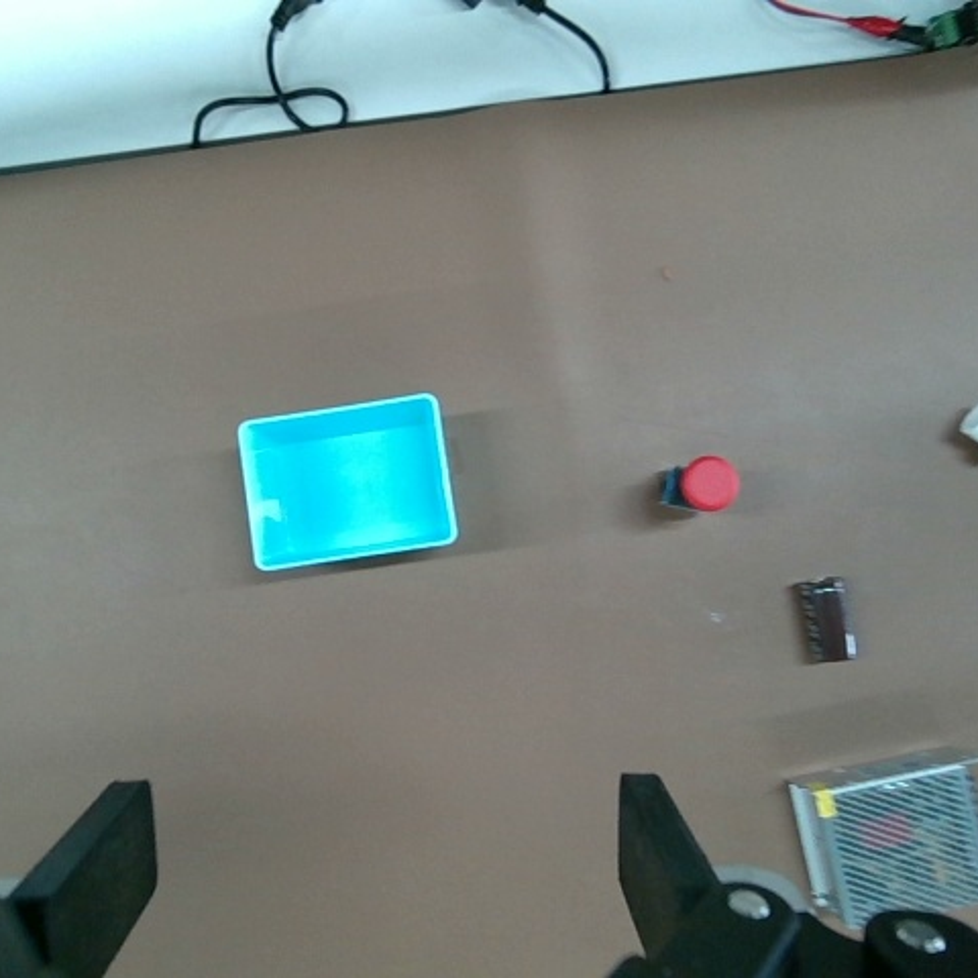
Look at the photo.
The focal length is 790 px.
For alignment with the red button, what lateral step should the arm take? right 0.196 m
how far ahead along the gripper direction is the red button 0.383 m
